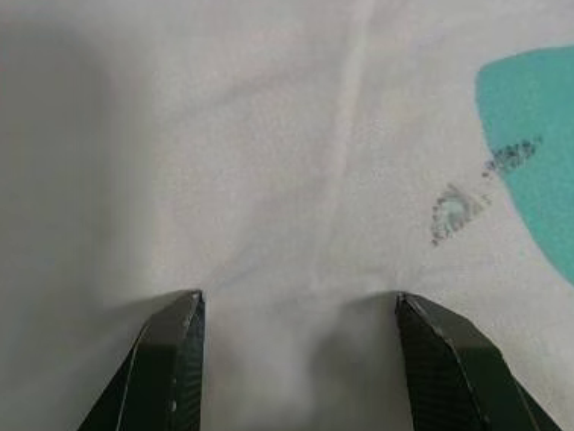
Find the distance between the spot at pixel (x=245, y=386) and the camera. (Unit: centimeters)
11 cm.
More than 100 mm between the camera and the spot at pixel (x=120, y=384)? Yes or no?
No.
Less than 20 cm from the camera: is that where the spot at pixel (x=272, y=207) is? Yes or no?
Yes.
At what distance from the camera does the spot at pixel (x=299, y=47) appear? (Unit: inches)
5 in.
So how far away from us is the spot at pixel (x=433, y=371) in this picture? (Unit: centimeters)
9 cm.
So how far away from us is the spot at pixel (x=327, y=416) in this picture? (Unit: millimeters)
111 mm.
